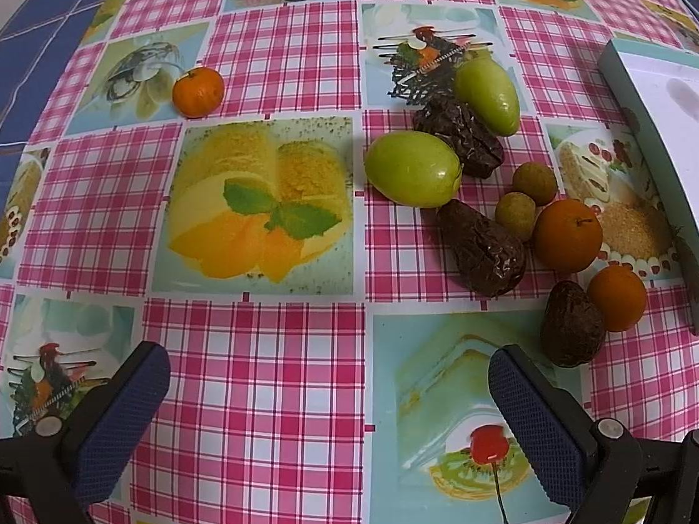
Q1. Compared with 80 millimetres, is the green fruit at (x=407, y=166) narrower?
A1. Yes.

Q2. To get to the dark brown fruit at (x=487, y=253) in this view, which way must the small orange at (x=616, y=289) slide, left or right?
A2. left

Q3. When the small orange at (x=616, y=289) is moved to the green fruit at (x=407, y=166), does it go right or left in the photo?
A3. left

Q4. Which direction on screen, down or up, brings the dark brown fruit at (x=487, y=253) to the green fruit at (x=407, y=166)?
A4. up

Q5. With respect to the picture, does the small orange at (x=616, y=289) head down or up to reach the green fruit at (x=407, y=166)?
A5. up

